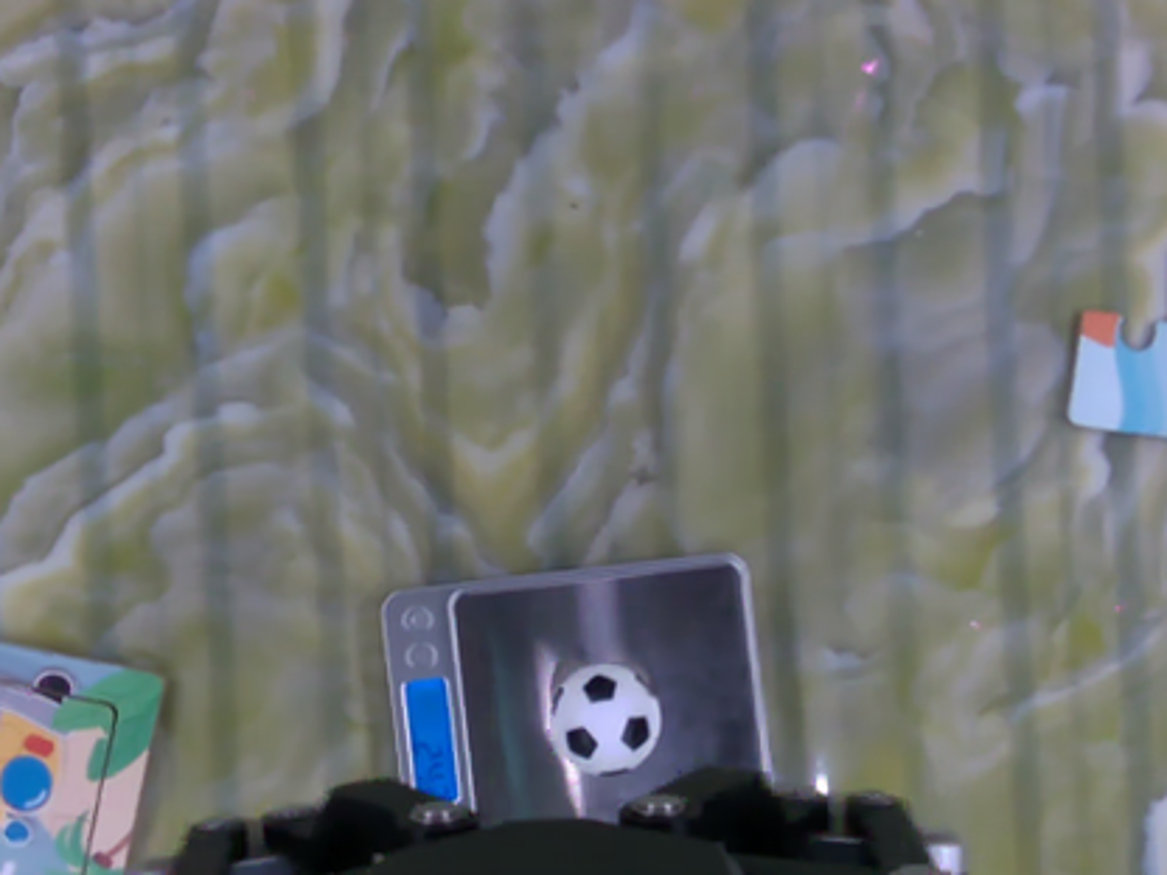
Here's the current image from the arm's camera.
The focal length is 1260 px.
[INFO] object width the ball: 0.04 m
